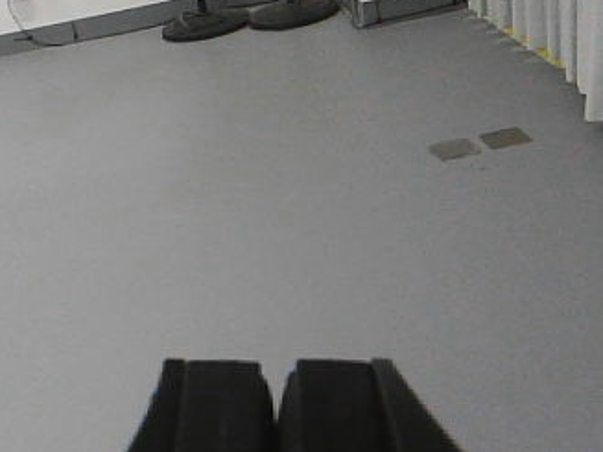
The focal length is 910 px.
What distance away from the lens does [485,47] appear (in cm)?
300.9

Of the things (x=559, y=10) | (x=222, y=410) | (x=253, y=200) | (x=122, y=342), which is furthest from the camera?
(x=559, y=10)

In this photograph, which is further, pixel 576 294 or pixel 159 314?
pixel 159 314

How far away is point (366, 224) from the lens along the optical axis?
2087 mm

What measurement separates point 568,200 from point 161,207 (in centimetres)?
100.2

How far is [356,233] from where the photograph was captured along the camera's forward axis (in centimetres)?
206.0

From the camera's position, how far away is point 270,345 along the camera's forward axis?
1723 millimetres

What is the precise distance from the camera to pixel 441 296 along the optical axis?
1.77 meters

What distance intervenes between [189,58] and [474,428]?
242.9 cm

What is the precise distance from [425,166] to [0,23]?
2.51 meters

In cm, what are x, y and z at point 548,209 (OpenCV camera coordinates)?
(53.0, -3.7, 199.6)

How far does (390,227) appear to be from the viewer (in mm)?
2058

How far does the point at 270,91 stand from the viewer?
3044 mm

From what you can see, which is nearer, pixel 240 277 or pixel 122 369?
pixel 122 369

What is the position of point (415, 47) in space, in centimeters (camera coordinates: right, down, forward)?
(39.3, -61.6, 314.4)

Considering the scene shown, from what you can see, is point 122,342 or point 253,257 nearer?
point 122,342

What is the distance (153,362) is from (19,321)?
423 millimetres

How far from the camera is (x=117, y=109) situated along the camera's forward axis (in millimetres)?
3154

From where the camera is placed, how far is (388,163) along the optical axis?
2.36m

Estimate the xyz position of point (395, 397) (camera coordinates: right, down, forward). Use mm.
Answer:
(13, 24, 130)

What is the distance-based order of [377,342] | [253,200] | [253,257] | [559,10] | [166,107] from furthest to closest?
[166,107] → [559,10] → [253,200] → [253,257] → [377,342]

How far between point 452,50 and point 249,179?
100.8 centimetres

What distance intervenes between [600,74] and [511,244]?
1.877ft
